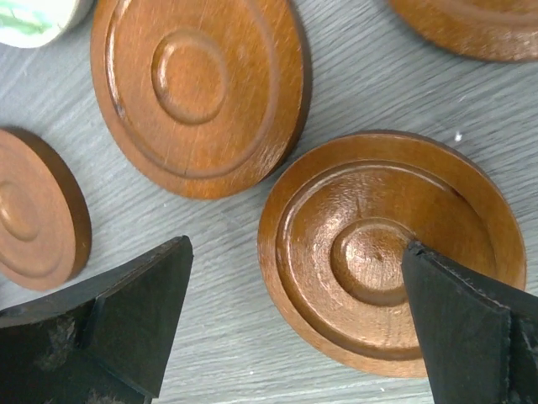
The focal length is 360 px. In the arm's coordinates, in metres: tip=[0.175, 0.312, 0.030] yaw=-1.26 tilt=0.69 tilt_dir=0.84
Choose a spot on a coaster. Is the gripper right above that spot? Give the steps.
Coaster: at (380, 189)
Spot straight below the gripper: (302, 244)
Error right in the image ≈ 0.032 m
Error up in the image ≈ 0.027 m
Image right, in the arm's axes = (cos(yaw), sin(yaw)) = (cos(-1.26), sin(-1.26)) = (0.306, -0.952)
Image up, in the arm's axes = (-sin(yaw), cos(yaw)) = (0.952, 0.306)
Move = error right × image right + error up × image up = 0.032 × (0.306, -0.952) + 0.027 × (0.952, 0.306) = (0.035, -0.022) m
Target = tip + move = (0.175, 0.312) + (0.035, -0.022) = (0.210, 0.290) m
Distance to move = √(0.035² + (-0.022)²) = 0.041 m
Lined up (within 0.02 m)? 0.041 ≥ 0.02, so no
